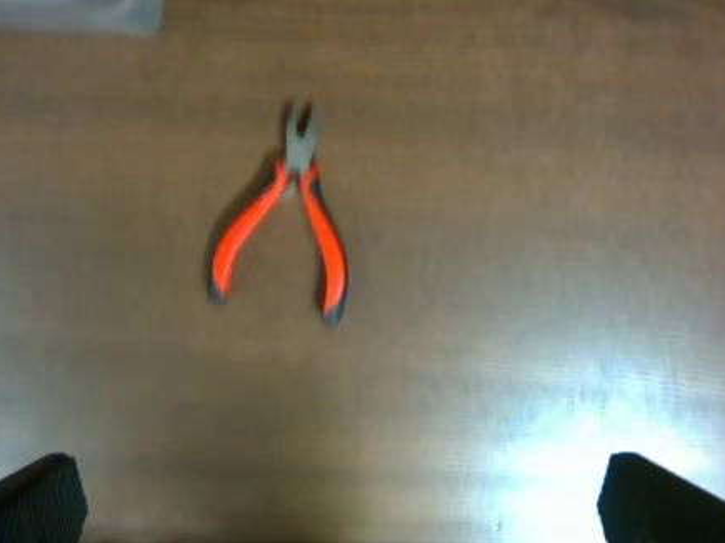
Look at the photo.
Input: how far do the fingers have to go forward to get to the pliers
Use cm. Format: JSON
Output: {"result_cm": 20.7}
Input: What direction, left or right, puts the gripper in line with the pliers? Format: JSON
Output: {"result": "left"}
